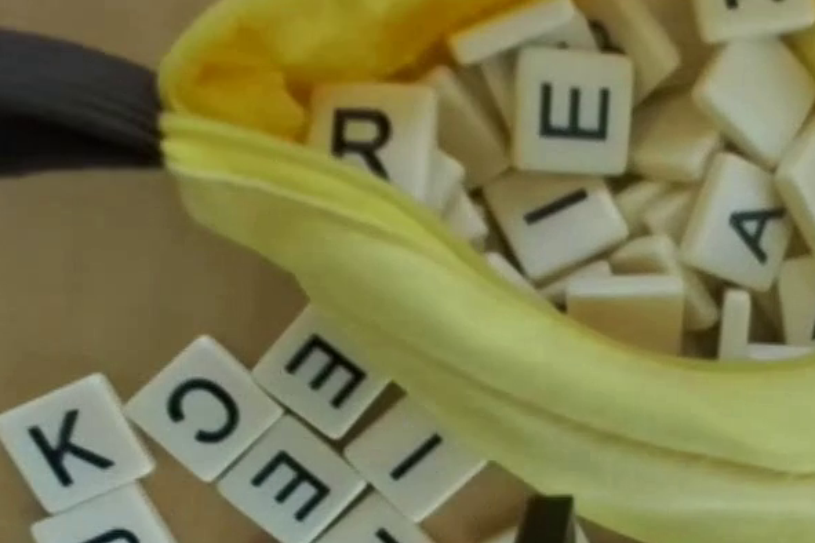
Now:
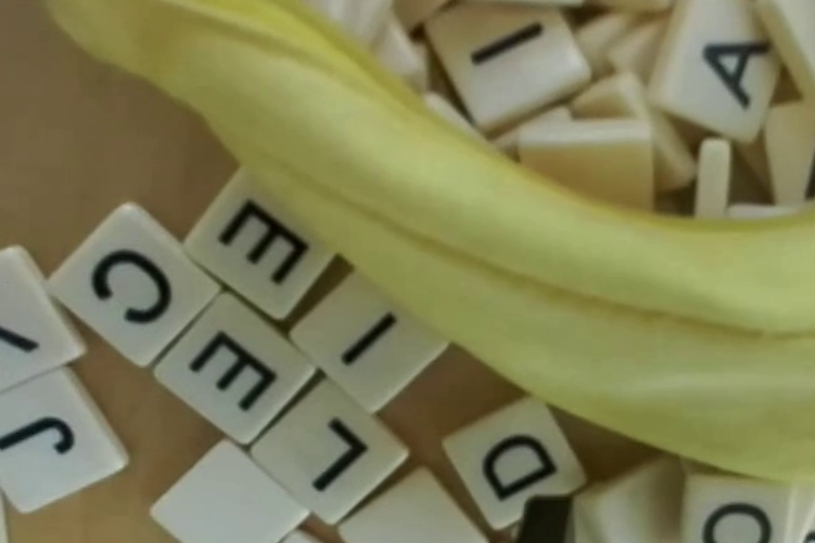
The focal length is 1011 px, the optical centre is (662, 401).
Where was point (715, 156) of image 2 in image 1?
[736, 306]
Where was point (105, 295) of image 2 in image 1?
[178, 418]
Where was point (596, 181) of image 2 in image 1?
[633, 327]
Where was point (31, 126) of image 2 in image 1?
[118, 267]
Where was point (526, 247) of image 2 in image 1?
[585, 399]
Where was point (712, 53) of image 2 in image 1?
[736, 219]
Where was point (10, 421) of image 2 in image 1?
[82, 531]
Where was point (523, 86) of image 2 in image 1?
[570, 244]
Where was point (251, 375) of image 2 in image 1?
[307, 489]
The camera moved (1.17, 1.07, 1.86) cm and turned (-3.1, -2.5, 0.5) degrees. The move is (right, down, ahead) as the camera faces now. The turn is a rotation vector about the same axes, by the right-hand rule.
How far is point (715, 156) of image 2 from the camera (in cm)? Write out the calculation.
Same point in image 1: (736, 306)
Lens distortion: small
Corrected for the turn = (736, 306) rotated by (3.1, 2.5, -0.5) degrees = (780, 249)
Disparity in y = 249 − 156 = 93 px
Pixels from centre = 249 − 401 = -152 px
Depth = (focal length × move down − pixels from centre × move ahead) ÷ disparity = (1011 × 1.07 − (-152) × 1.86) ÷ 93 = (1081.77 − (-282.72)) ÷ 93 = 1364.49 ÷ 93 = 14.7 cm
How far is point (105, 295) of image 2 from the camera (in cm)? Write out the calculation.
Same point in image 1: (178, 418)
Lens distortion: small
Corrected for the turn = (178, 418) rotated by (3.1, 2.5, -0.5) degrees = (231, 367)
Disparity in x = 231 − 105 = 126 px
Pixels from centre = 231 − 662 = -431 px
Depth = (focal length × move right − pixels from centre × move ahead) ÷ disparity = (1011 × 1.17 − (-431) × 1.86) ÷ 126 = (1182.87 − (-801.66)) ÷ 126 = 1984.53 ÷ 126 = 15.8 cm
